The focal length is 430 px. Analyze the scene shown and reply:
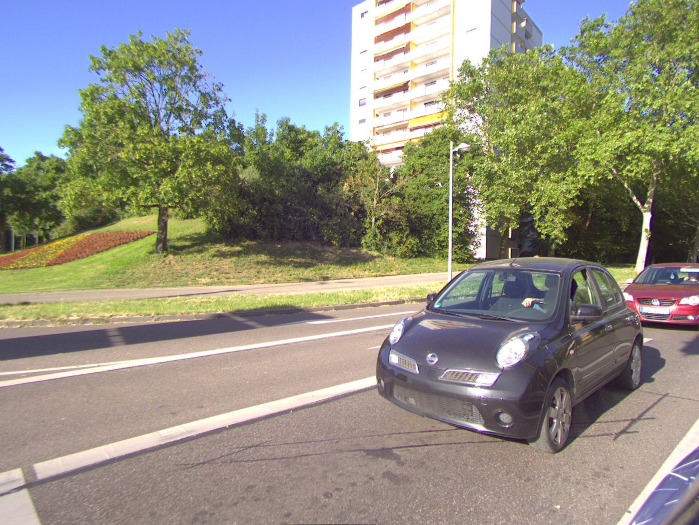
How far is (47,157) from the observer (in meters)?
46.9

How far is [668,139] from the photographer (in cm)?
2715

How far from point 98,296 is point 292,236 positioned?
13.0 m

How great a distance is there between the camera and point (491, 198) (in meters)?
33.7

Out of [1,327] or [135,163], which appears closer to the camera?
[1,327]

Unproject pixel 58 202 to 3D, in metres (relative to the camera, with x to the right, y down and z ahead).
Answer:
(-13.59, -2.71, 19.80)

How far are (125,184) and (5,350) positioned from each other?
1605cm

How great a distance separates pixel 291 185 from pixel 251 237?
5507 mm

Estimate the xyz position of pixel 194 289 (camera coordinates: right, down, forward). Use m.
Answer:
(-6.56, 1.09, 18.10)

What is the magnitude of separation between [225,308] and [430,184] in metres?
25.8

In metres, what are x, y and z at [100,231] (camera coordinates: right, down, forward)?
(-18.03, -2.13, 30.77)

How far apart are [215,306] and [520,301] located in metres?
8.69

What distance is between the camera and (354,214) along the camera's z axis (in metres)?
29.7

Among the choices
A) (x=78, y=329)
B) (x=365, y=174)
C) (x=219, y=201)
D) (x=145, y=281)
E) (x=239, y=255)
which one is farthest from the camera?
(x=365, y=174)

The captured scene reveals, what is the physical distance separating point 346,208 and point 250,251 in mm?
7660

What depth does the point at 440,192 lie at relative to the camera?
33.3 m

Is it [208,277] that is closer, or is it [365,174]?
[208,277]

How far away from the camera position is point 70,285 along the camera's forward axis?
61.4ft

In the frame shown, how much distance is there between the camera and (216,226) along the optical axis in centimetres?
2165

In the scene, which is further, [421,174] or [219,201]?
[421,174]

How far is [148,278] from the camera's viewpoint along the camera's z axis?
20210mm

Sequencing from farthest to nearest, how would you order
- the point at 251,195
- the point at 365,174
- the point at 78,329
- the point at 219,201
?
the point at 365,174 → the point at 251,195 → the point at 219,201 → the point at 78,329

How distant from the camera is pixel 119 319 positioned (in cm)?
1013
